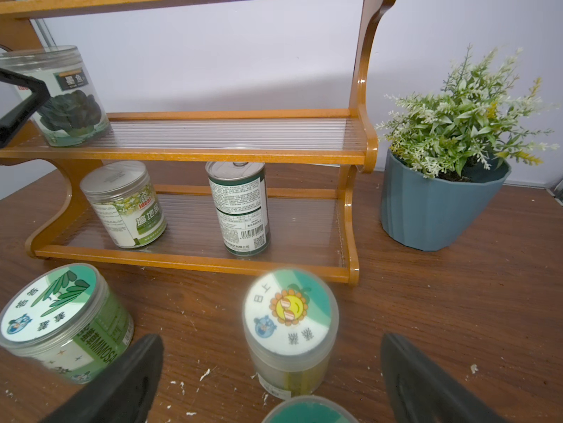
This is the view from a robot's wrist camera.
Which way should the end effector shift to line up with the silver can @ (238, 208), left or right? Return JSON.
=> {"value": "left"}
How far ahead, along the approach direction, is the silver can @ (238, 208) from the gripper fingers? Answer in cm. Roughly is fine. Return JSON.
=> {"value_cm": 21}
